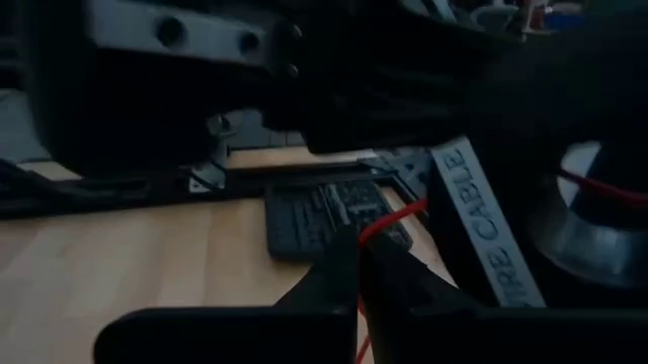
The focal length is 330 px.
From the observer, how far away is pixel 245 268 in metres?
0.375

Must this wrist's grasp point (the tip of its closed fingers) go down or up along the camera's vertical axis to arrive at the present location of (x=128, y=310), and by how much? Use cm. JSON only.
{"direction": "down", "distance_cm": 10.7}

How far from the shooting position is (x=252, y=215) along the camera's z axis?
462 millimetres

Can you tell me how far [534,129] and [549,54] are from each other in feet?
0.061

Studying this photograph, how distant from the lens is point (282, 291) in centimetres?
34.9

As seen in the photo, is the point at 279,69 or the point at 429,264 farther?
the point at 429,264

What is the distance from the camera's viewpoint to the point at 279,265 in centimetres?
38.3

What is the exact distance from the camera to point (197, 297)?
1.106ft

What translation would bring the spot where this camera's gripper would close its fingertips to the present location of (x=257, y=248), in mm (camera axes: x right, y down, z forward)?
(-96, 62, 297)

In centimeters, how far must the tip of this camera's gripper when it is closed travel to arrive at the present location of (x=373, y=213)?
33.9

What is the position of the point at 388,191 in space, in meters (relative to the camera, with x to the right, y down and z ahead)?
(0.094, 0.013, 0.503)

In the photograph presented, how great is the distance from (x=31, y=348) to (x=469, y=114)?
0.387 m

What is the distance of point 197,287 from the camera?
34.9 cm

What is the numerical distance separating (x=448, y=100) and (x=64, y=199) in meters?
0.544

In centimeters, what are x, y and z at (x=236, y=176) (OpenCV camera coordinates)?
(-14.3, -1.1, 51.9)

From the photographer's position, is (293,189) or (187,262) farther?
(293,189)

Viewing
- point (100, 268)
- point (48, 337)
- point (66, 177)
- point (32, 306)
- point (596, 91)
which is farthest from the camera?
point (66, 177)

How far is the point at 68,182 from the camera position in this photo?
1.496ft

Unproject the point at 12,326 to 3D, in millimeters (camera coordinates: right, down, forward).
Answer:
(-288, 131, 299)

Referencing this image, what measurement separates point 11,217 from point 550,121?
59.1 centimetres

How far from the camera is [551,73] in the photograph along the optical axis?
8.1cm

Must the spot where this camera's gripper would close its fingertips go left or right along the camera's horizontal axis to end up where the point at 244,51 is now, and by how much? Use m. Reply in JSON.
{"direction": "left", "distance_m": 0.031}

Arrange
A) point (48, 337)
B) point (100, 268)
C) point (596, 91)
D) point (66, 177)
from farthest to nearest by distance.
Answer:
point (66, 177), point (100, 268), point (48, 337), point (596, 91)

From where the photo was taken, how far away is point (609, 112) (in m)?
0.077

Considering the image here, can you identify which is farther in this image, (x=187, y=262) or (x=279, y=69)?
(x=187, y=262)

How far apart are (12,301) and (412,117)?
42.6 centimetres

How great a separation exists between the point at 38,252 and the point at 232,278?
0.235 meters
